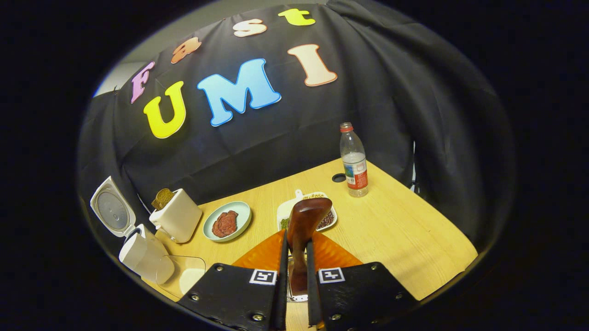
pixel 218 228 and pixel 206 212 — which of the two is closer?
pixel 218 228

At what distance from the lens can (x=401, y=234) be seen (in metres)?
0.22

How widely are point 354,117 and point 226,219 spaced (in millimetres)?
750

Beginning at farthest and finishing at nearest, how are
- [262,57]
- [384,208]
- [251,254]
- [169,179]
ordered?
[169,179]
[262,57]
[384,208]
[251,254]

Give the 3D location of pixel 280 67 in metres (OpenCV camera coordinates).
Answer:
(-0.071, -0.528, 0.539)

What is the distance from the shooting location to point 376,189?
1.240 feet

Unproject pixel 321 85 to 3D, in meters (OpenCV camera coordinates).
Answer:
(0.117, -0.435, 0.588)

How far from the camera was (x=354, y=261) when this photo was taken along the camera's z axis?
0.08m

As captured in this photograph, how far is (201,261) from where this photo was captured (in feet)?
0.96

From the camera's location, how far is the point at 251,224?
42.1cm

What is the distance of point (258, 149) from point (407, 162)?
2.344 feet

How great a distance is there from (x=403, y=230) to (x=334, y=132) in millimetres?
575

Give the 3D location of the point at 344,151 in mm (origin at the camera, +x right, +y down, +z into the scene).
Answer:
(115, -46, 340)

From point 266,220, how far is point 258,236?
0.07m

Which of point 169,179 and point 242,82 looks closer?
point 242,82

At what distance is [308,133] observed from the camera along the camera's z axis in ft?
2.20

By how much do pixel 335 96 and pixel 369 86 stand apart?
0.18 m

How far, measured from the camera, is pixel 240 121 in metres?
0.61

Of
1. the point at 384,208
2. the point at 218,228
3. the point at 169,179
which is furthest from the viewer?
the point at 169,179

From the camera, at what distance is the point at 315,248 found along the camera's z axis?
10.2cm

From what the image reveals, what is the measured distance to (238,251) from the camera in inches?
12.70

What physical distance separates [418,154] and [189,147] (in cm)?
108.9

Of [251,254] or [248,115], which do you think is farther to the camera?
[248,115]
